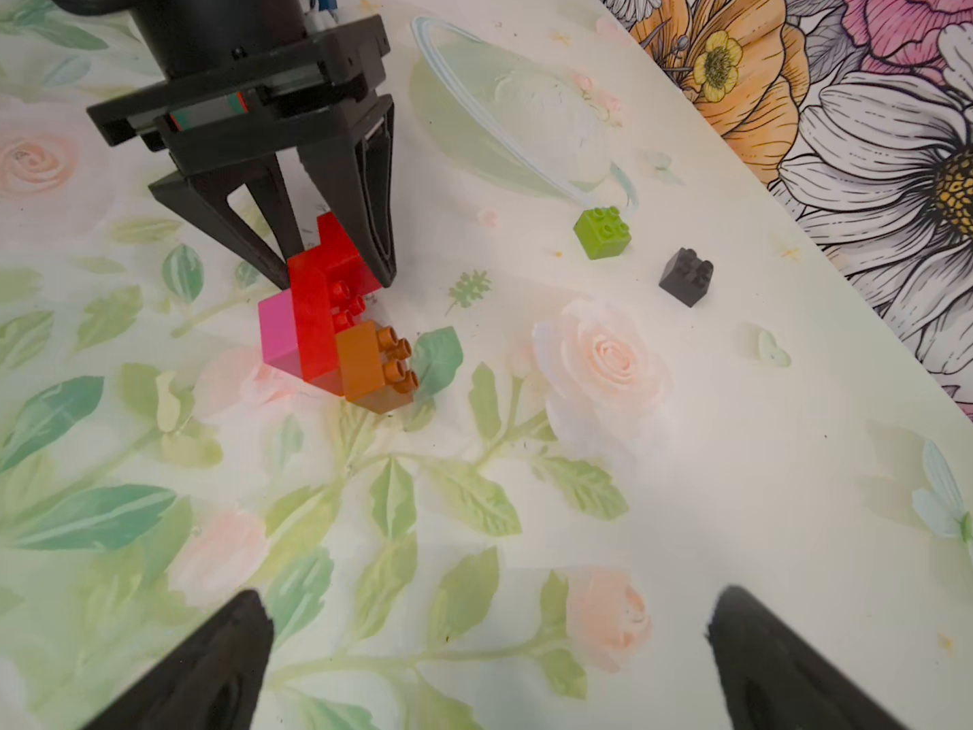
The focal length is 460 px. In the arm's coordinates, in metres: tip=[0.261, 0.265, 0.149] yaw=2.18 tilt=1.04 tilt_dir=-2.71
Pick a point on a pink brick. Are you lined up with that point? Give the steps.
Pink brick: pixel (281, 355)
Going straight down, the gripper lands at: (403, 625)
Error right in the image ≈ -0.071 m
Error up in the image ≈ 0.096 m
Image right, in the arm's axes = (cos(yaw), sin(yaw)) = (cos(2.18), sin(2.18)) = (-0.572, 0.820)
Image up, in the arm's axes = (-sin(yaw), cos(yaw)) = (-0.820, -0.572)
Move = error right · image right + error up · image up = -0.071 · (-0.572, 0.820) + 0.096 · (-0.820, -0.572) = (-0.038, -0.113) m
Target = tip + move = (0.261, 0.265) + (-0.038, -0.113) = (0.223, 0.152) m
Length of the move = √((-0.038)² + (-0.113)²) = 0.119 m
Lined up (within 0.02 m)? 0.119 ≥ 0.02, so no
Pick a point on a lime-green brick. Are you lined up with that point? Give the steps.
Lime-green brick: pixel (599, 228)
Going straight down, the gripper lands at: (403, 625)
Error right in the image ≈ 0.120 m
Error up in the image ≈ 0.249 m
Image right, in the arm's axes = (cos(yaw), sin(yaw)) = (cos(2.18), sin(2.18)) = (-0.572, 0.820)
Image up, in the arm's axes = (-sin(yaw), cos(yaw)) = (-0.820, -0.572)
Move = error right · image right + error up · image up = 0.120 · (-0.572, 0.820) + 0.249 · (-0.820, -0.572) = (-0.273, -0.044) m
Target = tip + move = (0.261, 0.265) + (-0.273, -0.044) = (-0.012, 0.221) m
Length of the move = √((-0.273)² + (-0.044)²) = 0.277 m
Lined up (within 0.02 m)? 0.277 ≥ 0.02, so no
